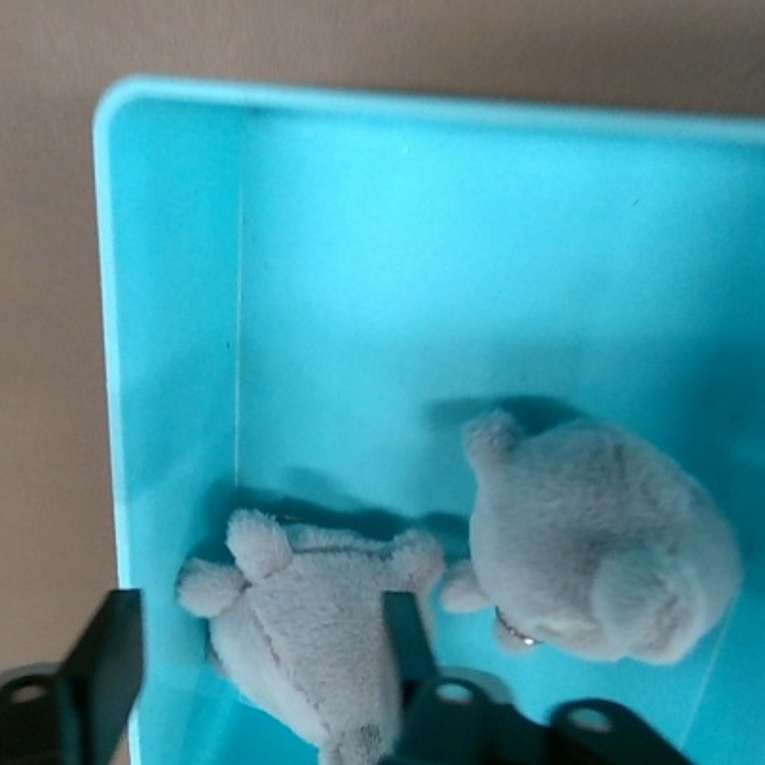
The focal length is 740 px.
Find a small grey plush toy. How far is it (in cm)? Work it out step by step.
Pixel: (600, 551)
Edge pixels: (471, 524), (738, 560)
Size in pixels = √((738 - 471)² + (560 - 524)²) = 269 px
Physical size ≈ 8.8 cm
Distance = focal length × physical size / size in pixels = 740 × 8.8 / 269 = 24.2 cm
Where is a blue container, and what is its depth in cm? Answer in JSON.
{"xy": [335, 266], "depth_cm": 28.5}
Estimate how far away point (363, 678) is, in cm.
27.6
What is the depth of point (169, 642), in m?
0.28
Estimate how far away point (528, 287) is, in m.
0.27
